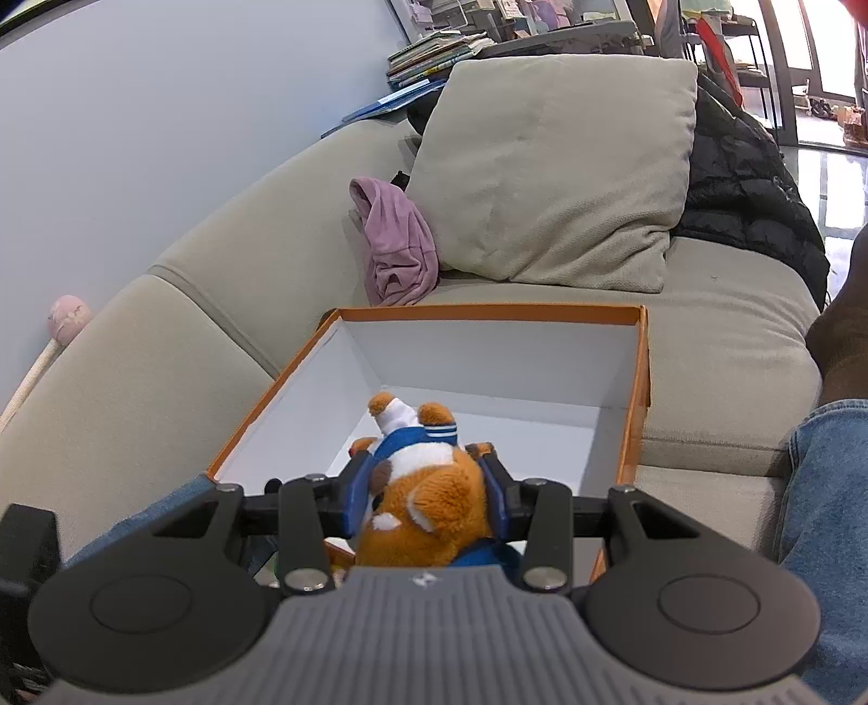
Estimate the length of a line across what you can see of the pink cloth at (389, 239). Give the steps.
Physical size ~ 9.5 cm
Edges: (367, 243), (430, 232)
Size in the image = sqrt((430 - 367)**2 + (243 - 232)**2) = 64 px
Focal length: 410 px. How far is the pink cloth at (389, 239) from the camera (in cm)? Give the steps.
Distance from the camera = focal length * physical size / size in the image = 410 * 9.5 / 64 = 60.9 cm
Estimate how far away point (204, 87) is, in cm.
60.1
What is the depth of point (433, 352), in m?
0.389
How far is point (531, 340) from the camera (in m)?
0.324
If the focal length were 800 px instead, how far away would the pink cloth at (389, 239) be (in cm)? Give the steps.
Distance from the camera = focal length * physical size / size in the image = 800 * 9.5 / 64 = 118.8 cm
